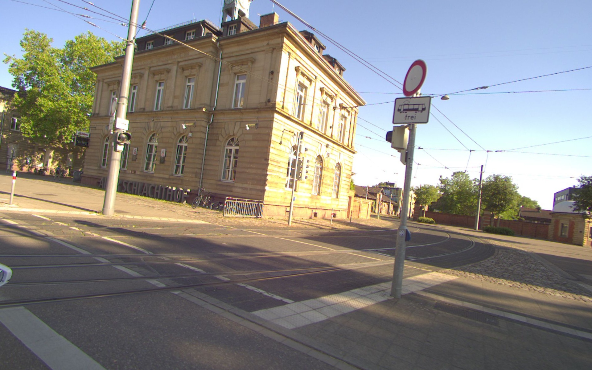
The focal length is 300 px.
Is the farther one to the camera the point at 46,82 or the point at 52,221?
the point at 46,82

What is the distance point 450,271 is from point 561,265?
10.1 m

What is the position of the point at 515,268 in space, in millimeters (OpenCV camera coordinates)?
(7826, 2586, 10884)

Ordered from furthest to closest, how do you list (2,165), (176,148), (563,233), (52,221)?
1. (2,165)
2. (563,233)
3. (176,148)
4. (52,221)

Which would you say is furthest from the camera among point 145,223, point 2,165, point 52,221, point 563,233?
point 2,165

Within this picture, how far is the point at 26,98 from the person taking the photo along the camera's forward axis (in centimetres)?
4029

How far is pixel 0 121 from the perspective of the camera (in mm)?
42605

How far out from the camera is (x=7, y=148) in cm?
4343

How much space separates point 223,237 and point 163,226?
2.35 meters

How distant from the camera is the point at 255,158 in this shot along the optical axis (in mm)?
17424

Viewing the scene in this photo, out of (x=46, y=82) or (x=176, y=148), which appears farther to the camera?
(x=46, y=82)

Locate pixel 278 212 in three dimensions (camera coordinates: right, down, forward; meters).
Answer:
(-1.10, 1.11, 18.05)

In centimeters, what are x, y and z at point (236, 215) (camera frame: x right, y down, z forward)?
(-333, 119, 1655)

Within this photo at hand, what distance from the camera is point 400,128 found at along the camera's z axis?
211 inches

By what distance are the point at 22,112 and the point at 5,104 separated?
6.58ft

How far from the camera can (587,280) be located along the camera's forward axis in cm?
1059

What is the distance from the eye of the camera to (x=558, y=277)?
10204mm

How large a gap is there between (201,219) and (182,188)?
743 cm

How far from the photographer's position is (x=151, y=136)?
22.5 meters

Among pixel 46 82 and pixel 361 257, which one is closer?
pixel 361 257

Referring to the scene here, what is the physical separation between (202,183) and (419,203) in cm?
4843

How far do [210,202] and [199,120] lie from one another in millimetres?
5269

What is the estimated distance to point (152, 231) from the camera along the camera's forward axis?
8724 millimetres
